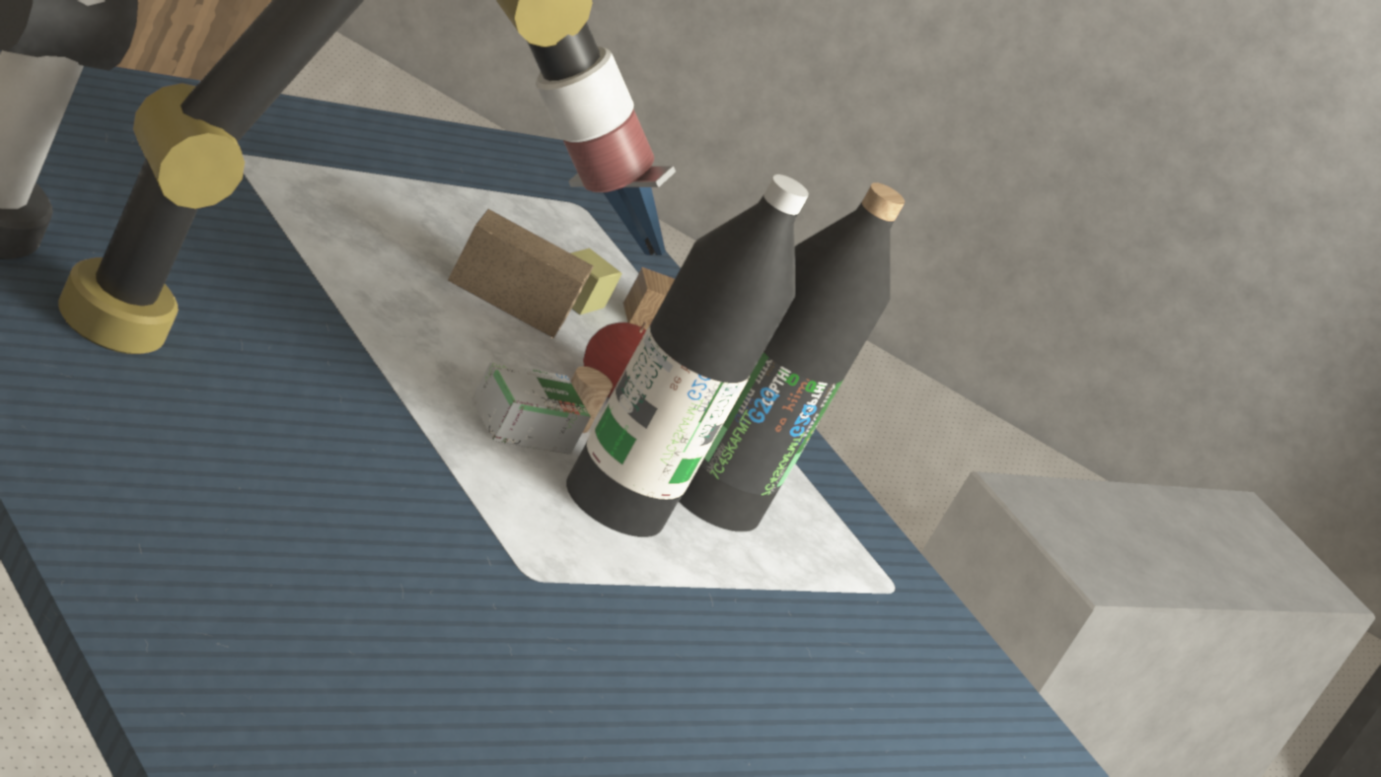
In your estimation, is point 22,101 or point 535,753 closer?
point 535,753

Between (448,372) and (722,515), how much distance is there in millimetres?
256

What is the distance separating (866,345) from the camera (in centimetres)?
510.7

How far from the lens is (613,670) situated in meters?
2.042

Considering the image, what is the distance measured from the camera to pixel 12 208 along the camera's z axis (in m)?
2.123

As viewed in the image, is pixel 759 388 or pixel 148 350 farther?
pixel 759 388

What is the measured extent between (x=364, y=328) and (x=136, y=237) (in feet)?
0.930

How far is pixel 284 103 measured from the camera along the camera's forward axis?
2.594 metres

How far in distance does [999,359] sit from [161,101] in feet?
10.436

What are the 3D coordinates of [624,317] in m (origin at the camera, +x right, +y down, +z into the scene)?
(-0.060, -0.065, 2.548)

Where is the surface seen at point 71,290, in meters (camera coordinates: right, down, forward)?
(-0.463, -0.073, 2.082)

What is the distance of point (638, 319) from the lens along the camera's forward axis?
2.535 metres

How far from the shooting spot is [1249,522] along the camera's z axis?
3.761 meters

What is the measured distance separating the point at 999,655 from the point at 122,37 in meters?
0.879

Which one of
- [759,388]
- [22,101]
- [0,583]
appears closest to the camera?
[22,101]

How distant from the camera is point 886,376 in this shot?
16.513 ft

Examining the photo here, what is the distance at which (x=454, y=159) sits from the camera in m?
2.666
